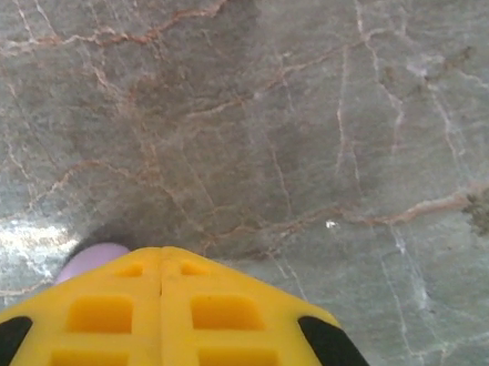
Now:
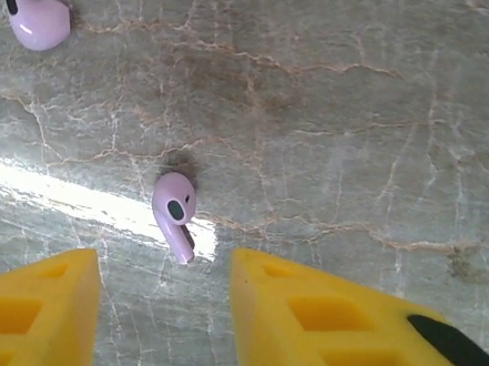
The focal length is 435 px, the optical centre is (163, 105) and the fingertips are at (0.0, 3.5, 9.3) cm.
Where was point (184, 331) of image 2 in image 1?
out of view
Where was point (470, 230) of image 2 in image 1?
[480, 165]
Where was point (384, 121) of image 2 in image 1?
[300, 60]
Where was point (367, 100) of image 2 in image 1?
[265, 39]
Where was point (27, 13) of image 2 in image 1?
out of view
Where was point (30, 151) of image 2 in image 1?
out of view
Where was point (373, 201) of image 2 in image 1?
[331, 172]
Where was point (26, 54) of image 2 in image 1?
out of view
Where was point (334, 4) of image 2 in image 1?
out of view
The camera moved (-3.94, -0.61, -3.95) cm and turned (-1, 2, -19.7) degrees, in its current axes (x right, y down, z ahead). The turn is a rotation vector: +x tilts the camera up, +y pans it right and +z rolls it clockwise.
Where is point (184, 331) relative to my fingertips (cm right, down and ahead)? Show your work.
In image 1: out of view, so can't triangulate
Depth ≈ 15.4 cm
Right of the camera = (x - centre x) · depth / focal length = (184 - 163) · 15.4 / 435 = 0.7 cm
Down from the camera = (y - centre y) · depth / focal length = (331 - 105) · 15.4 / 435 = 8.0 cm
Offset = (right, down, depth) - fingertips = (0.7, 8.0, 15.4) - (0.0, 3.5, 9.3) = (0.7, 4.5, 6.1) cm
If I closed now, would that point be between the fingertips? no
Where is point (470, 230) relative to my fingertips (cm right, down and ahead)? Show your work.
In image 1: (480, 165)
Lens distortion: small
Corrected for the turn = (480, 165) rotated by (1, -2, 19.7) degrees = (420, 254)
Disparity in x = 420 - 470 = -50 px
Pixels from centre = 420 - 163 = 257 px
Depth = (focal length · move right - pixels from centre · move ahead) / disparity = (435 · (-3.94) - 257 · (-3.95)) / (-50) = (-1713.9 - (-1015.15)) / (-50) = -698.75 / (-50) = 14.0 cm
Right of the camera ≈ 10.0 cm
Down from the camera ≈ 4.1 cm
Offset = (right, down, depth) - fingertips = (10.0, 4.1, 14.0) - (0.0, 3.5, 9.3) = (10.0, 0.6, 4.7) cm
If I closed now, would that point be between the fingertips? no
